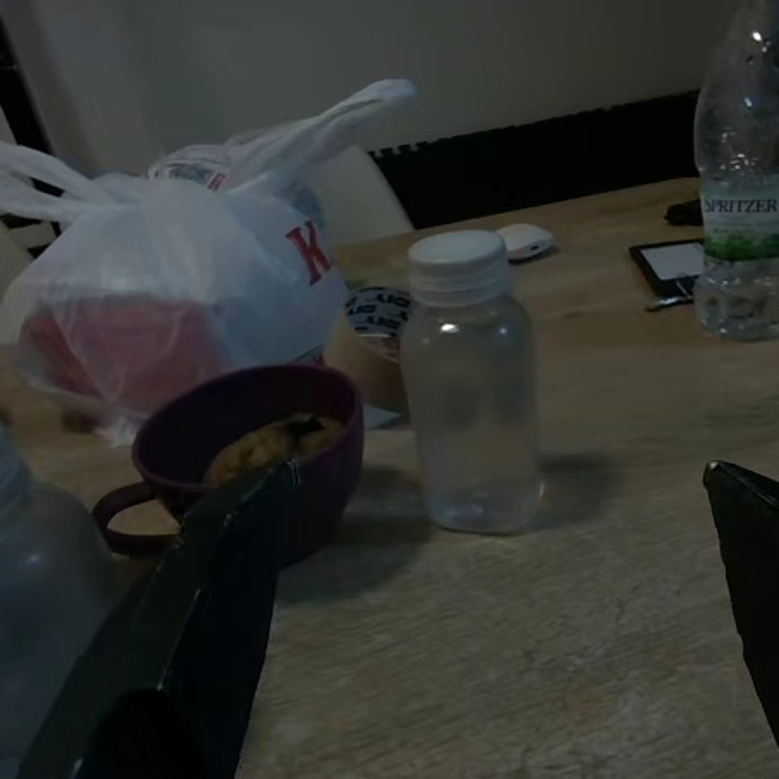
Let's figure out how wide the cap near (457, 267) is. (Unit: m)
0.037 m
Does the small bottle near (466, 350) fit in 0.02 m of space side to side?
no
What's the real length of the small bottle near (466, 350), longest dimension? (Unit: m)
0.130 m
